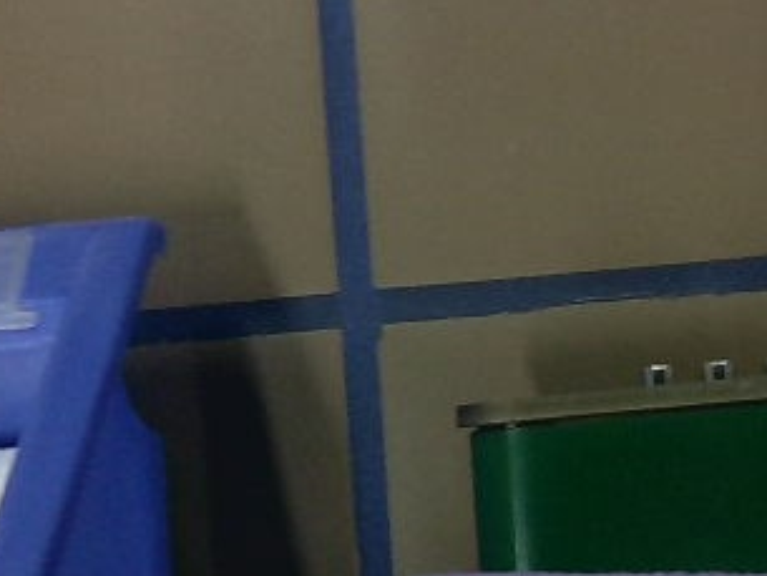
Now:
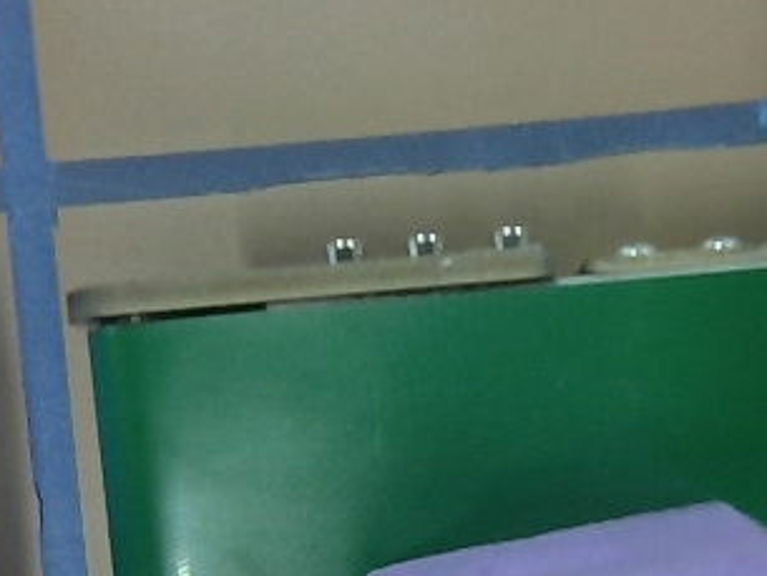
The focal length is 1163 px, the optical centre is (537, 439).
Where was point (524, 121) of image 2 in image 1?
[746, 257]
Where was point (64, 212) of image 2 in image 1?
[387, 328]
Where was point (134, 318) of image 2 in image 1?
[512, 424]
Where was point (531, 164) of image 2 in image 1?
[752, 290]
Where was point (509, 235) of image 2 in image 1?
[736, 345]
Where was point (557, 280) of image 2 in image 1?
out of view
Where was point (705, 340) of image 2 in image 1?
out of view
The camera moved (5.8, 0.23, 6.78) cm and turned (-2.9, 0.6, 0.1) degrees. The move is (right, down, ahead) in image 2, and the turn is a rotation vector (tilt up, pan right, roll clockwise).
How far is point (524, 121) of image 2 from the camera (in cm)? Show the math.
Same point in image 1: (746, 257)
Lens distortion: small
With the camera's turn undone = (746, 257) rotated by (2.9, -0.6, -0.1) degrees = (735, 196)
Shift in x = 735 - 524 = 211 px
Pixels from centre = 735 - 537 = 198 px
Depth = (focal length × move right - pixels from centre × move ahead) / shift = (1163 × 5.8 - 198 × 6.78) / 211 = (6745.4 - 1342.44) / 211 = 5402.96 / 211 = 25.6 cm
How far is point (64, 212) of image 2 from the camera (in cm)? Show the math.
Same point in image 1: (387, 328)
Lens distortion: small
With the camera's turn undone = (387, 328) rotated by (2.9, -0.6, -0.1) degrees = (373, 268)
Shift in x = 373 - 64 = 309 px
Pixels from centre = 373 - 537 = -164 px
Depth = (focal length × move right - pixels from centre × move ahead) / shift = (1163 × 5.8 - (-164) × 6.78) / 309 = (6745.4 - (-1111.92)) / 309 = 7857.32 / 309 = 25.4 cm
